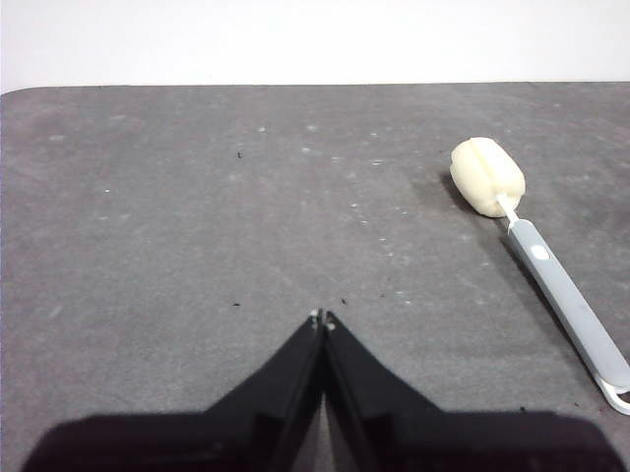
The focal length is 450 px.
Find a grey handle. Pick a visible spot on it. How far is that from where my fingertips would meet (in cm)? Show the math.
Where the fingertips would meet: pixel (322, 326), depth ≈ 13.3 cm
Grey handle: pixel (598, 349), depth ≈ 26.1 cm
Ahead = object depth - fingertip depth = 26.1 - 13.3 = 12.8 cm
Right of the fingertips ≈ 16.0 cm
Down from the fingertips ≈ 3.9 cm
Straight-line distance = √(ahead² + right² + down²) = √(12.8² + 16.0² + 3.9²) = 20.9 cm
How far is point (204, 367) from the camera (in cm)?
25.6
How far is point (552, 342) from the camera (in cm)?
28.1
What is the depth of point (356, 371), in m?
0.094
